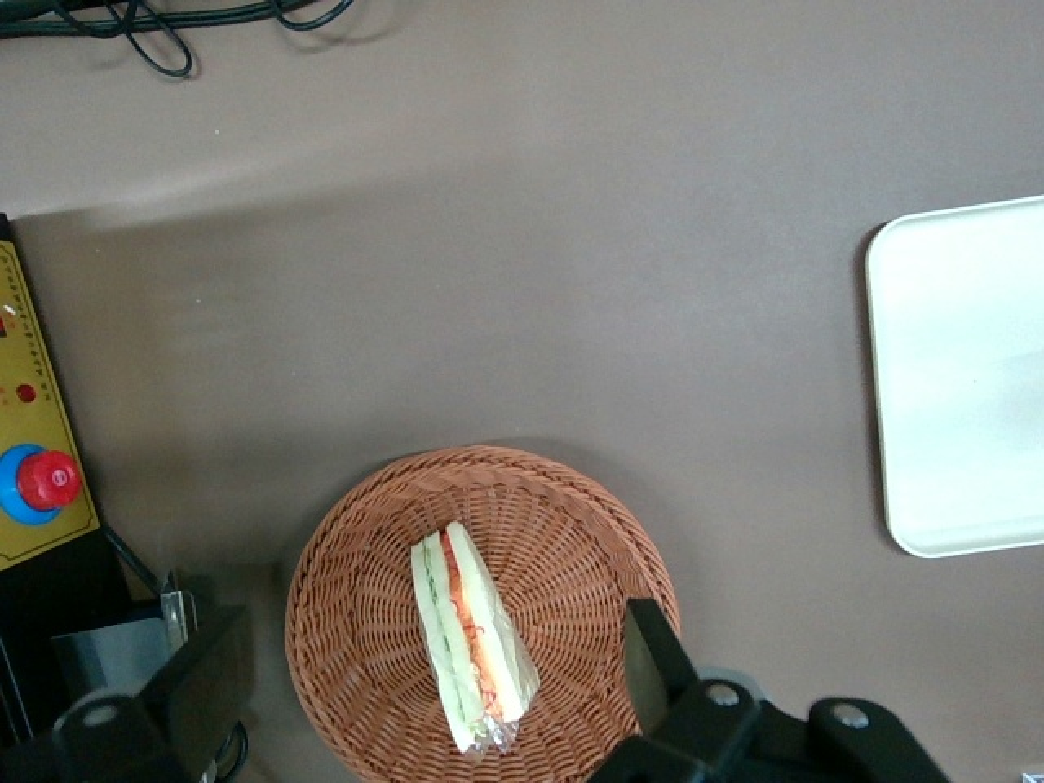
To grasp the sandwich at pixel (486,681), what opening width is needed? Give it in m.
Maybe 0.062 m.
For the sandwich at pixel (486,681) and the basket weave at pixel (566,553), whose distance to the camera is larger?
I think the basket weave.
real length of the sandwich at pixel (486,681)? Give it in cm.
I'd say 15.2 cm.
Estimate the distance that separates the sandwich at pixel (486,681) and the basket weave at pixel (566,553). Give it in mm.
roughly 123 mm
